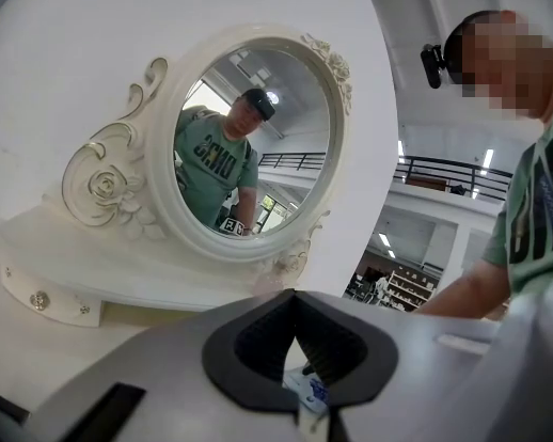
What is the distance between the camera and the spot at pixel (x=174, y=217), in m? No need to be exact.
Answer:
The depth of the spot at pixel (x=174, y=217) is 0.28 m.
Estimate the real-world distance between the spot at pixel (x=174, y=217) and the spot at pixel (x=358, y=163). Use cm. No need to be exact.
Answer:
As the crow flies, the spot at pixel (x=174, y=217) to the spot at pixel (x=358, y=163) is 71 cm.
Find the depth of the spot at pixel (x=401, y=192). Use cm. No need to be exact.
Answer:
Along the camera's viewing axis, the spot at pixel (x=401, y=192) is 265 cm out.
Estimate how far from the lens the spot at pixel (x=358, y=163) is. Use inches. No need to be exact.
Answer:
In camera coordinates, the spot at pixel (x=358, y=163) has a depth of 25 in.
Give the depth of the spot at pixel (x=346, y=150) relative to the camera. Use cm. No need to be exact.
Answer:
The range from the camera to the spot at pixel (x=346, y=150) is 53 cm.
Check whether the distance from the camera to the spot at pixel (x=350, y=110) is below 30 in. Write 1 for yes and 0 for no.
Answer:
1
